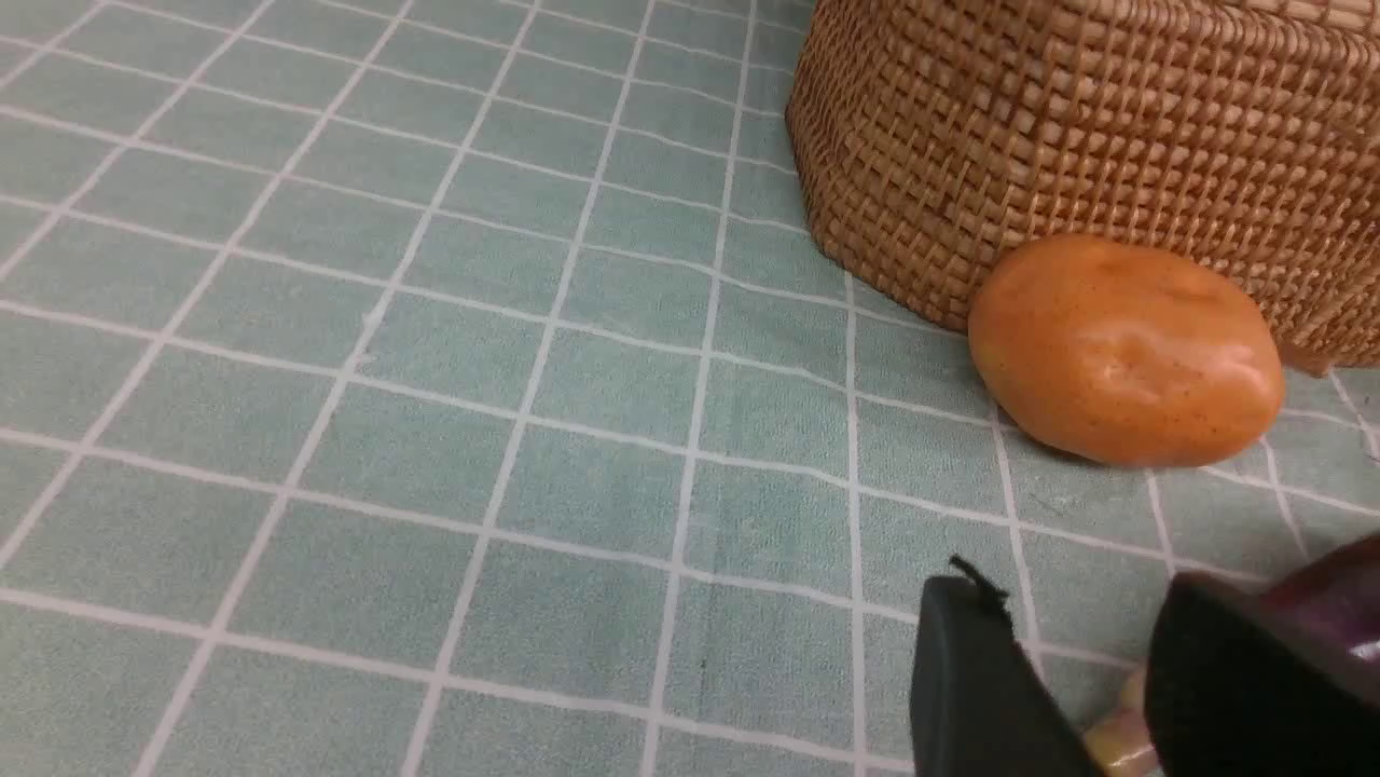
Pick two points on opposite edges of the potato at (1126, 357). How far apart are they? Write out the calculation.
Physical size: about 6.7 cm
Edges: (1104, 463), (1149, 248)
Apparent size = sqrt((1149 - 1104)^2 + (463 - 248)^2) = 220 px
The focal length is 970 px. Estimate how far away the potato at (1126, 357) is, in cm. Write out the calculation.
Distance = focal length * physical size / apparent size = 970 * 6.7 / 220 = 29.5 cm
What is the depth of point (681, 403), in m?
0.289
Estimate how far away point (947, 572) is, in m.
0.264
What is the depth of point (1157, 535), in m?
0.289
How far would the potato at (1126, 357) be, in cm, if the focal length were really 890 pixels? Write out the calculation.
Distance = focal length * physical size / apparent size = 890 * 6.7 / 220 = 27.1 cm
